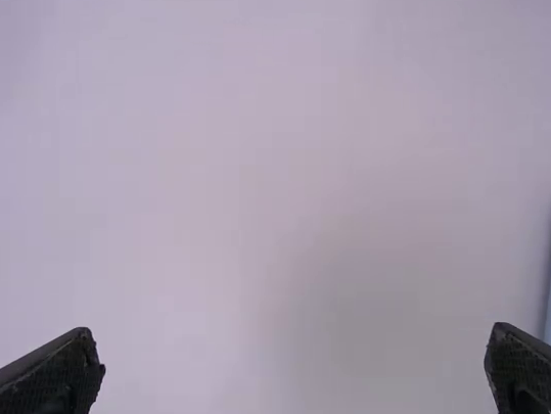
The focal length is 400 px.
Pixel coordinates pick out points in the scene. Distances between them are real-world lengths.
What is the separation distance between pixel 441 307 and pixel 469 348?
1.17 inches

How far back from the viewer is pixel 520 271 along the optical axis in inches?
9.89

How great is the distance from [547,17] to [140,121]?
0.305m

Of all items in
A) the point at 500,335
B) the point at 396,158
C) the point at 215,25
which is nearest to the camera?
the point at 500,335

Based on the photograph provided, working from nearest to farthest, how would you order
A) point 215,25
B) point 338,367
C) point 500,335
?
point 500,335 → point 338,367 → point 215,25

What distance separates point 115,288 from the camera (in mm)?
271

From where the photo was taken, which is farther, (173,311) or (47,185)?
(47,185)

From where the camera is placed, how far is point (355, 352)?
0.824 ft

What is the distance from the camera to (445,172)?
0.875ft

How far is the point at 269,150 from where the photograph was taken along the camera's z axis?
0.279 meters

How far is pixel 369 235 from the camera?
26.3 centimetres

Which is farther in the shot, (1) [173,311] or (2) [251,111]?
(2) [251,111]

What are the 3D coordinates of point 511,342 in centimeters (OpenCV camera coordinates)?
(5.0, 2.9, 8.3)

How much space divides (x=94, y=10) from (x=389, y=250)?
28.6cm

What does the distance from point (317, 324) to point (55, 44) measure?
28.4 cm

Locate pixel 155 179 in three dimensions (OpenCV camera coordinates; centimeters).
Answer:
(-8.3, -1.9, 28.2)

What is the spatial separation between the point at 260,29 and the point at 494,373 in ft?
0.904

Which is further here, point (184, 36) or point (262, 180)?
point (184, 36)

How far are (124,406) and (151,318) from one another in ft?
0.184

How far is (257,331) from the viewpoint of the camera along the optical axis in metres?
0.258

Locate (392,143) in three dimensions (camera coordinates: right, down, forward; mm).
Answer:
(80, -44, 273)

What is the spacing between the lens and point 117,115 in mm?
293

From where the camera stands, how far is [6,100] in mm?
303
